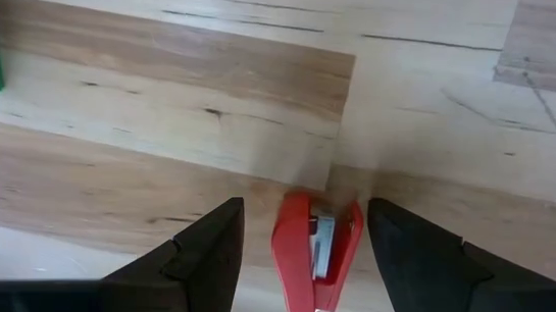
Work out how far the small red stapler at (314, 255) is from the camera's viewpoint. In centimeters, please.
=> About 10 centimeters.
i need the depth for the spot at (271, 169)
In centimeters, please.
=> 11 centimeters, roughly.
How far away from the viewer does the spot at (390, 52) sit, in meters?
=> Close to 0.10 meters.
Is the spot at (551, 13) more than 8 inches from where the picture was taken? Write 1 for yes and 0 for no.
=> 0
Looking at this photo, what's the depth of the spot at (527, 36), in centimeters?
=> 9 centimeters.
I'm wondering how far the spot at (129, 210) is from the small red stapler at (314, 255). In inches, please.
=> Roughly 3 inches in a straight line.
